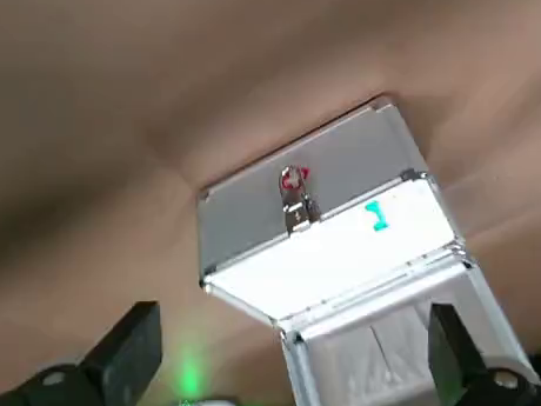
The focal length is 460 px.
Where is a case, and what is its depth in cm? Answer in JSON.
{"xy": [332, 240], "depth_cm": 45.0}
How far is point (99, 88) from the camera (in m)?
0.40
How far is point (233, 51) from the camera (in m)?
0.41
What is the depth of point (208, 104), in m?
0.44
